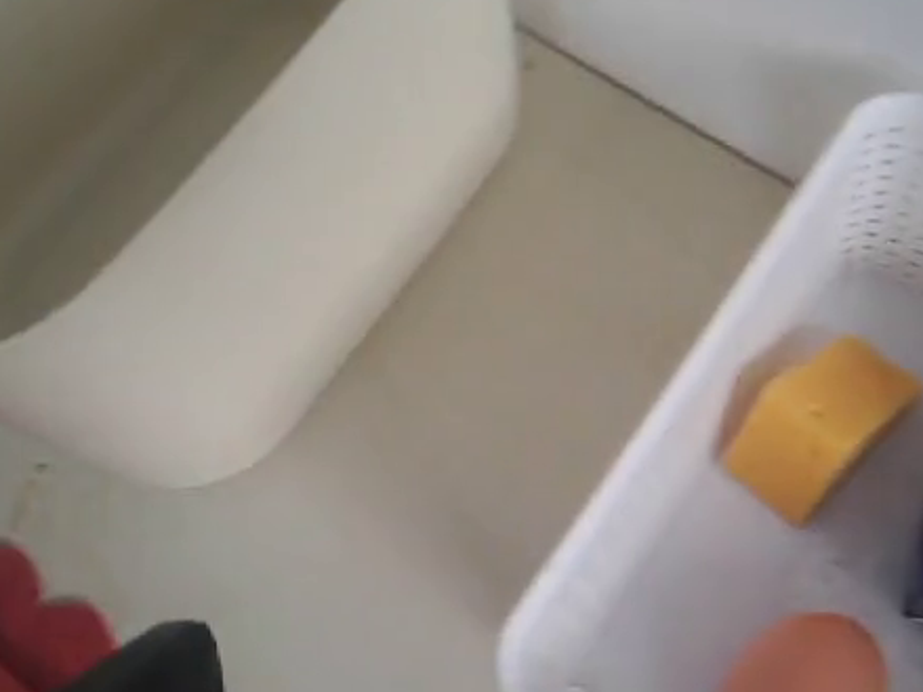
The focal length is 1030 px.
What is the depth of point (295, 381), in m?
0.357
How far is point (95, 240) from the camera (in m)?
0.413
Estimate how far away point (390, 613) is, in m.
0.353
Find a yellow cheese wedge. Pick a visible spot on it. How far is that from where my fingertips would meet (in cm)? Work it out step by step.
Where the fingertips would meet: at (602, 689), depth: about 12.0 cm
Yellow cheese wedge: at (814, 419), depth: about 31.3 cm
Ahead = object depth - fingertip depth = 31.3 - 12.0 = 19.3 cm
Right of the fingertips: about 6.7 cm
Down from the fingertips: about -2.7 cm
Straight-line distance = sqrt(ahead^2 + right^2 + down^2) = sqrt(19.3^2 + 6.7^2 + (-2.7)^2) = 20.6 cm
